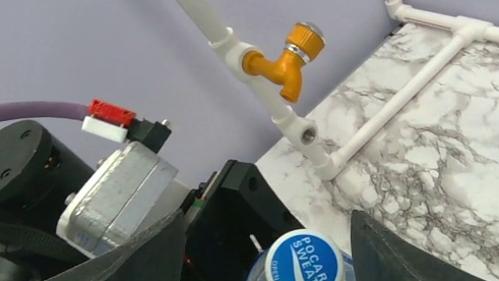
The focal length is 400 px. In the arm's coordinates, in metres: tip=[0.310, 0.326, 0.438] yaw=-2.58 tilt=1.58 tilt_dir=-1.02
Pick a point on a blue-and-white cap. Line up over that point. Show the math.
Blue-and-white cap: at (304, 263)
Spot straight below the gripper: (279, 234)
Offset right in the picture: about 0.008 m
Offset up in the picture: about -0.012 m
Picture right, in the arm's axes = (cos(yaw), sin(yaw)) = (cos(-2.58), sin(-2.58)) = (-0.846, -0.533)
Picture up, in the arm's axes = (-sin(yaw), cos(yaw)) = (0.533, -0.846)
Move = offset right * picture right + offset up * picture up = 0.008 * (-0.846, -0.533) + (-0.012) * (0.533, -0.846) = (-0.013, 0.006) m
Target = tip + move = (0.310, 0.326) + (-0.013, 0.006) = (0.297, 0.332) m
Length of the move = sqrt((-0.013)^2 + 0.006^2) = 0.014 m
Lined up before moving (within 0.02 m)? 0.014 < 0.02, so yes
